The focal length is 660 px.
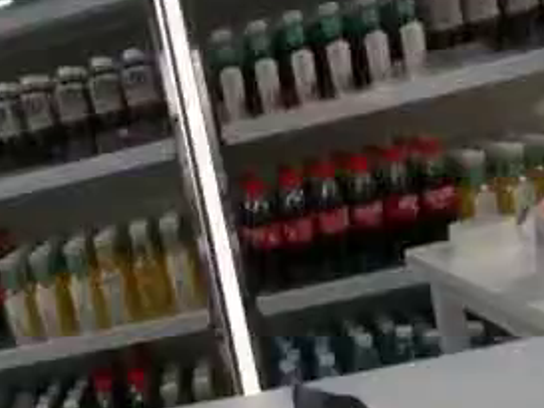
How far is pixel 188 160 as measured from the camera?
1204 mm

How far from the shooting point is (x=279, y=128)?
137.6cm

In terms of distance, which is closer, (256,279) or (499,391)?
(499,391)

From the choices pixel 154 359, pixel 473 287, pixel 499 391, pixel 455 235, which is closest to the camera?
pixel 499 391

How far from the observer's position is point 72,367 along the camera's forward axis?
1.53m

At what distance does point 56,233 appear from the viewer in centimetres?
166.3

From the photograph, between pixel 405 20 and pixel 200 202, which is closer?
pixel 200 202

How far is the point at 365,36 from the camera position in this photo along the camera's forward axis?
1402 mm

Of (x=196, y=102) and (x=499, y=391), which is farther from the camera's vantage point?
(x=196, y=102)

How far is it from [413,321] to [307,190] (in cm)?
36.6

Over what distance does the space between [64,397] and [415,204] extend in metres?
0.86

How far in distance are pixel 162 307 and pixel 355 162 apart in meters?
0.49

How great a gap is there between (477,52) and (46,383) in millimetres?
1195

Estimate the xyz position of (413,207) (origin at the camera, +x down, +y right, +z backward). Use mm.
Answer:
(12, 271, -1380)

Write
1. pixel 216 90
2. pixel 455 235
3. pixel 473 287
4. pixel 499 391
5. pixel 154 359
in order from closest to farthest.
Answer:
pixel 499 391, pixel 473 287, pixel 455 235, pixel 216 90, pixel 154 359

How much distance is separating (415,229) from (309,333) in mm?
343

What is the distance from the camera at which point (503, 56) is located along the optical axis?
140.9 cm

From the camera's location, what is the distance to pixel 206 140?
122.5 centimetres

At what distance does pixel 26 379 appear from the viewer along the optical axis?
5.020 feet

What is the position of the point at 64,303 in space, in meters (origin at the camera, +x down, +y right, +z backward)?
(0.209, -0.438, -1.340)

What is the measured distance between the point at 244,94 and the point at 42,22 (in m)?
0.46

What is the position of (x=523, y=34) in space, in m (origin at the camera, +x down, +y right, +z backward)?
(-0.332, 0.488, -1.461)

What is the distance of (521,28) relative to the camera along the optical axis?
1.45m
